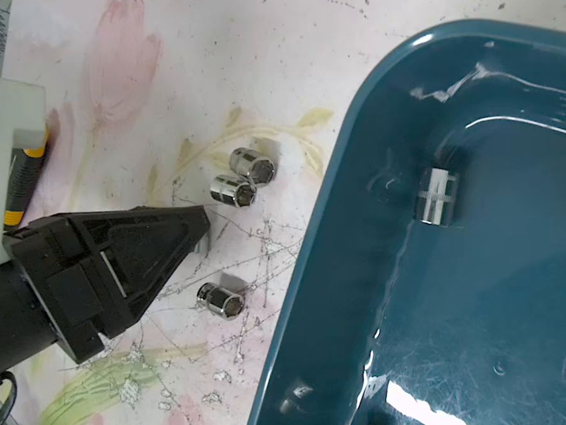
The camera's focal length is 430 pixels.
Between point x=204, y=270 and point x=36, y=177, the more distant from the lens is point x=36, y=177.
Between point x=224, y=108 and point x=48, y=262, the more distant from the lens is point x=224, y=108.
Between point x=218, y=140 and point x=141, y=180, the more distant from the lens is point x=141, y=180.
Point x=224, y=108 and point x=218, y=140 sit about 2.2 cm from each other.
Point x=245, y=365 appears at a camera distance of 30.8 cm.
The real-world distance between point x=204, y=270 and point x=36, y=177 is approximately 27.6 cm.
